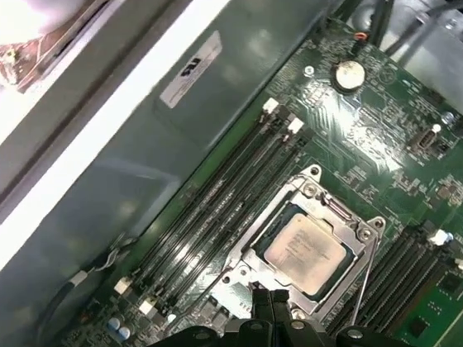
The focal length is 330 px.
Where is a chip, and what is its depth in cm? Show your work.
Pixel: (304, 252)
Opposite edges: (280, 232), (331, 275)
Apparent size = sqrt((331 - 280)**2 + (275 - 232)**2) = 67 px
Real size ~ 4.3 cm
Distance = focal length * real size / apparent size = 330 * 4.3 / 67 = 21.2 cm
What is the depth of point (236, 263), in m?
0.218
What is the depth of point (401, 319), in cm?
21.1
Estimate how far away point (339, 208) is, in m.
0.215
